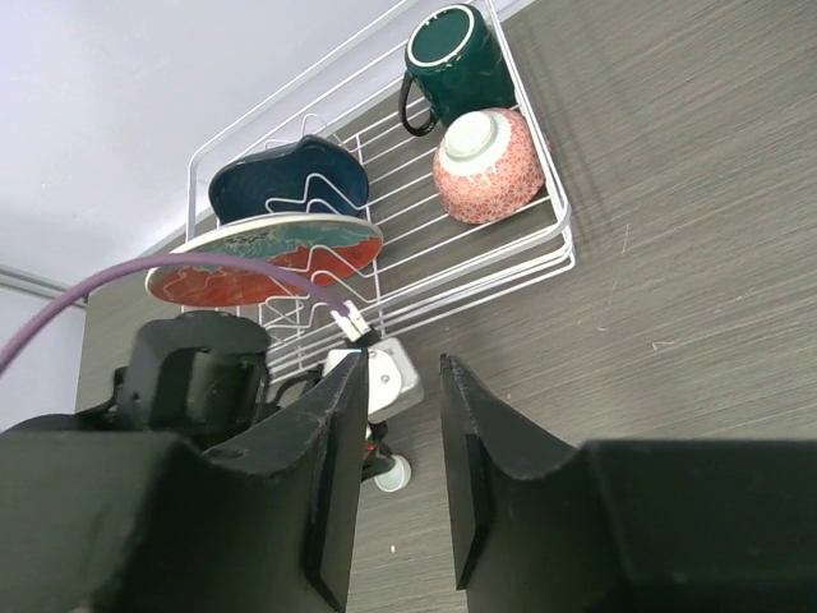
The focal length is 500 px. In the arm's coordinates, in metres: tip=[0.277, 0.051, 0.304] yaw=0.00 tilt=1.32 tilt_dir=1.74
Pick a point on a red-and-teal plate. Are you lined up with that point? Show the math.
Red-and-teal plate: pixel (294, 242)
Going straight down, the gripper lands at: (616, 455)
Gap right in the image ≈ -0.232 m
Gap up in the image ≈ 0.191 m
Image right, in the arm's axes = (cos(yaw), sin(yaw)) = (cos(0.00), sin(0.00)) = (1.000, 0.000)
Image up, in the arm's axes = (-sin(yaw), cos(yaw)) = (0.000, 1.000)
Move = gap right × image right + gap up × image up = -0.232 × (1.000, 0.000) + 0.191 × (0.000, 1.000) = (-0.232, 0.191) m
Target = tip + move = (0.277, 0.051) + (-0.232, 0.191) = (0.045, 0.242) m
Length of the move = √((-0.232)² + 0.191²) = 0.301 m
Lined up (within 0.02 m)? 0.301 ≥ 0.02, so no
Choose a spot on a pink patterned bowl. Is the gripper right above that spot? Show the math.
Pink patterned bowl: pixel (489, 175)
Going straight down, the gripper lands at: (616, 455)
Gap right in the image ≈ -0.058 m
Gap up in the image ≈ 0.231 m
Image right, in the arm's axes = (cos(yaw), sin(yaw)) = (cos(0.00), sin(0.00)) = (1.000, 0.000)
Image up, in the arm's axes = (-sin(yaw), cos(yaw)) = (0.000, 1.000)
Move = gap right × image right + gap up × image up = -0.058 × (1.000, 0.000) + 0.231 × (0.000, 1.000) = (-0.058, 0.231) m
Target = tip + move = (0.277, 0.051) + (-0.058, 0.231) = (0.219, 0.282) m
Length of the move = √((-0.058)² + 0.231²) = 0.238 m
Lined up (within 0.02 m)? 0.238 ≥ 0.02, so no
